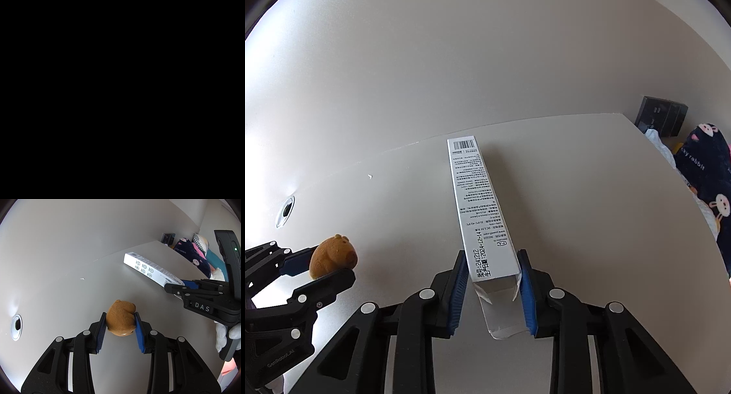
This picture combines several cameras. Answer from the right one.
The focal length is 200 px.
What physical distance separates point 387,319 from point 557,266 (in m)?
0.11

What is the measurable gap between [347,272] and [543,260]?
0.474 feet

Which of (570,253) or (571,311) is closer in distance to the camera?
(571,311)

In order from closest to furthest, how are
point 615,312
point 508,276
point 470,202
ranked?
point 615,312 < point 508,276 < point 470,202

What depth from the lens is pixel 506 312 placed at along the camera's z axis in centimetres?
11.5

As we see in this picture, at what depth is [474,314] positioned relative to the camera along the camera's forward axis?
117mm

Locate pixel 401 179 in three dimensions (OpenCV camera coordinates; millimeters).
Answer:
(-92, -20, 200)

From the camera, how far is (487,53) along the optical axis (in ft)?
0.55

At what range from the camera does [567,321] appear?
58 millimetres

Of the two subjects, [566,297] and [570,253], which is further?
[570,253]

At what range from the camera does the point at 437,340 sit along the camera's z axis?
0.11 metres

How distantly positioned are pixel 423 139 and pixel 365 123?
0.260 ft

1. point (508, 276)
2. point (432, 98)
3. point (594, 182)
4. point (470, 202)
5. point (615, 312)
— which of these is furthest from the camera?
point (432, 98)

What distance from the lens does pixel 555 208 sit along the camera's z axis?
0.16 meters

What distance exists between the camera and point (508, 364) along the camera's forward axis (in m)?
0.09

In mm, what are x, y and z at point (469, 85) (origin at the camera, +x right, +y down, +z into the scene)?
(-21, -124, 194)

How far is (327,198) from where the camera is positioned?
7.90 inches

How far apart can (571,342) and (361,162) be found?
0.29 meters

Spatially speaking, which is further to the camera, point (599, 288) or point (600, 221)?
point (600, 221)

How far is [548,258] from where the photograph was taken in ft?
0.44

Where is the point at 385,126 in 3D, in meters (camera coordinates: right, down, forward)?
(-0.123, -0.087, 0.209)

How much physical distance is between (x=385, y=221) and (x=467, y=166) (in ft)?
0.31

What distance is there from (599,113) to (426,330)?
0.32 m
